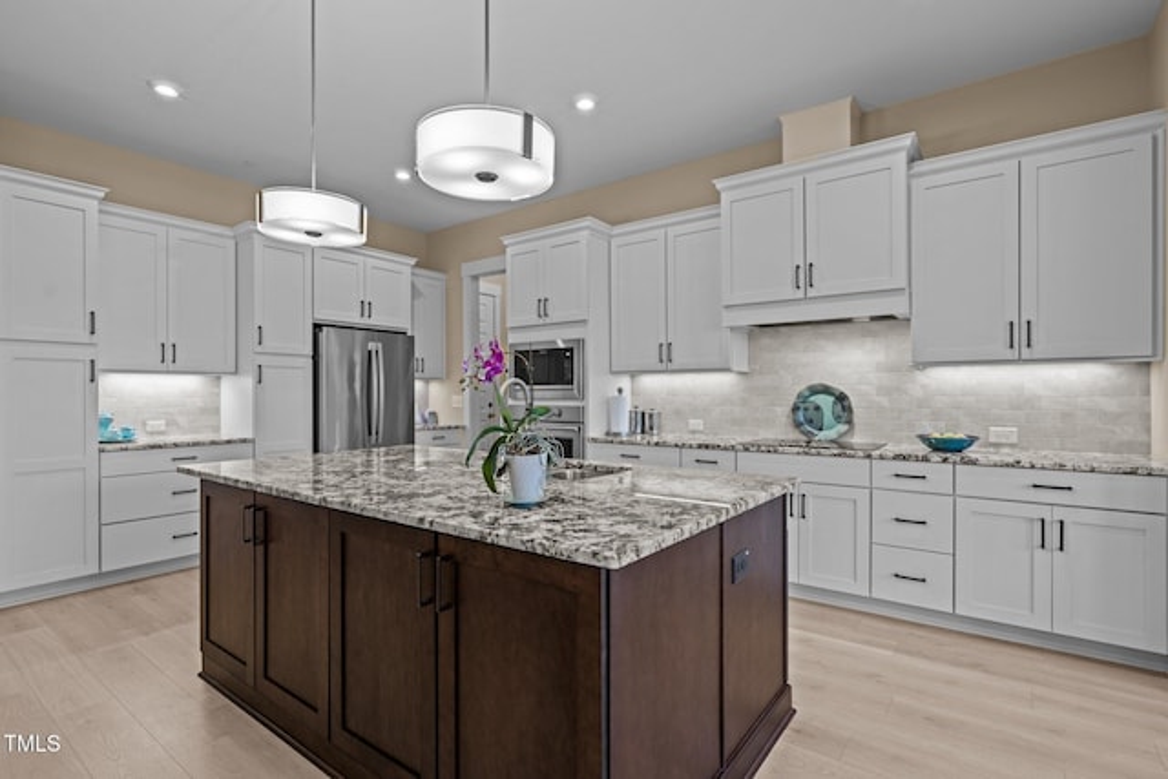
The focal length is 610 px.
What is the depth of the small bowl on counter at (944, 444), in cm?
320.7
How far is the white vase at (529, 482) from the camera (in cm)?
169.2
